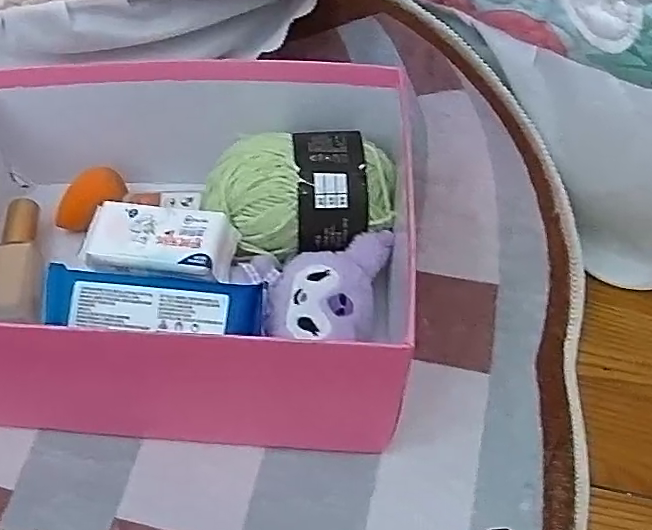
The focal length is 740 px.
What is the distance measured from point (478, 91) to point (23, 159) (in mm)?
315

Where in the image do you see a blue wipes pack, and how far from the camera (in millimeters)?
[144, 302], 404 millimeters

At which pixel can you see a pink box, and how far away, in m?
(154,381), 0.345 m

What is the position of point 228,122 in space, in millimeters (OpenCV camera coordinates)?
(-61, -93, 473)

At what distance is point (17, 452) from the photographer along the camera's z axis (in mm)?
387

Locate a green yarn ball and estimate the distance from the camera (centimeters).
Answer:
[298,191], 42.9 centimeters

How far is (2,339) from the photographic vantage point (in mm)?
322

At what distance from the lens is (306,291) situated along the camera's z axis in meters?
0.41

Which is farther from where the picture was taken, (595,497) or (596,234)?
(596,234)

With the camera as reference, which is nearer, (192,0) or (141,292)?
(141,292)

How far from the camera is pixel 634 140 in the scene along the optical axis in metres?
0.40

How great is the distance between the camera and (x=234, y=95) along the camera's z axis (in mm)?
455

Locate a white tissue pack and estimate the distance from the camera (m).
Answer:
(160, 240), 0.417 m

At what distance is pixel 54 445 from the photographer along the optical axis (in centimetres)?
39.1

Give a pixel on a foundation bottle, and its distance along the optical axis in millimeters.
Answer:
[8,267], 429 millimeters

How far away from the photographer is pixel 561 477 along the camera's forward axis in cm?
39.0

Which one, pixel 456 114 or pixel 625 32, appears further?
pixel 456 114

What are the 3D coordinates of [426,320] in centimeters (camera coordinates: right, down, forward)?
(6.2, 3.3, 45.6)

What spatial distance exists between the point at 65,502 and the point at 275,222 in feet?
0.65

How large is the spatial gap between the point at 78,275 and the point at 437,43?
0.845ft

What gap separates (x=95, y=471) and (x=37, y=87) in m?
0.25

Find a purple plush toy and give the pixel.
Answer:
(330,291)

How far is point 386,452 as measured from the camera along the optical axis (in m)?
0.40
